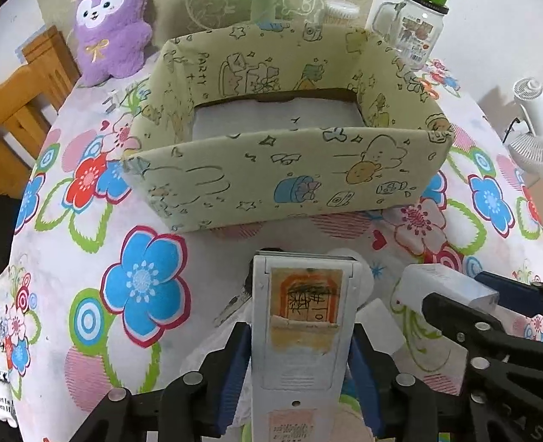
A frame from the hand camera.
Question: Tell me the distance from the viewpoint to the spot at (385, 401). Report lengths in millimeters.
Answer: 59 mm

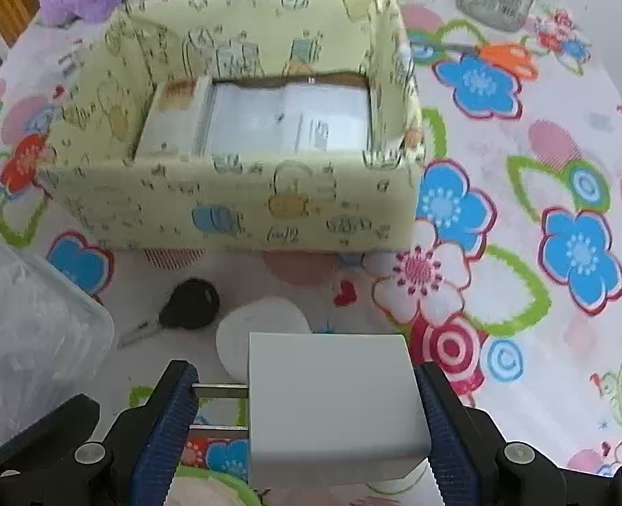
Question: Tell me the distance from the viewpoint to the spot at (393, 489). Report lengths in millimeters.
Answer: 205 mm

